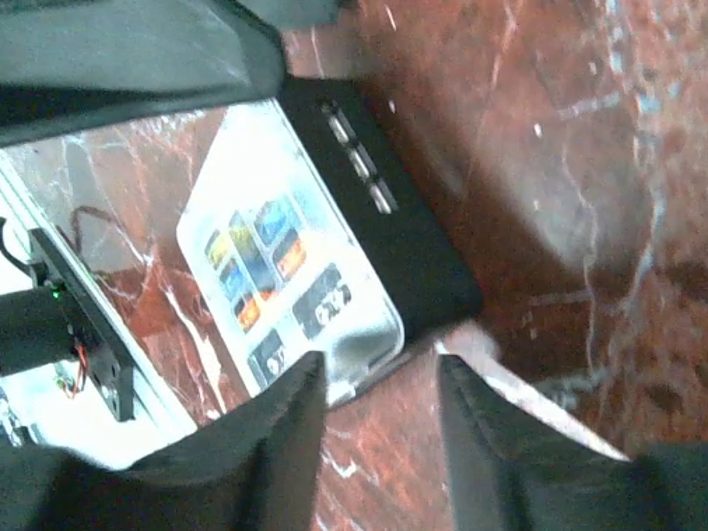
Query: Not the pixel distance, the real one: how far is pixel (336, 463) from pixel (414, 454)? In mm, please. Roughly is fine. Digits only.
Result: 50
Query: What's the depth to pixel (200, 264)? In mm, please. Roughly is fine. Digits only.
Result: 197
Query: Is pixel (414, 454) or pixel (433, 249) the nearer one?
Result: pixel (433, 249)
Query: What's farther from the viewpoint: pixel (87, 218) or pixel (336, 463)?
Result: pixel (87, 218)
